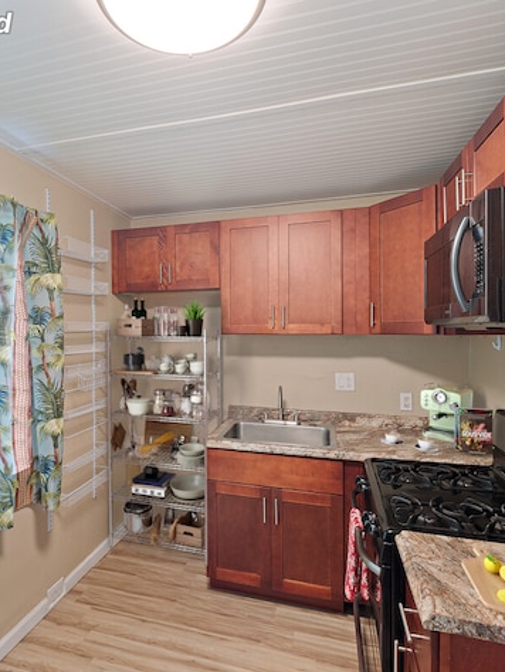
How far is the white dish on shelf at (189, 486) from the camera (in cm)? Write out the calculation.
Endpoints: (169, 486), (205, 486)
True size ≈ 26.0 cm
Apparent size = 205 - 169 = 36 px
Focal length ≈ 390 px
Depth = focal length · true size / apparent size = 390 · 26.0 / 36 = 281.7 cm
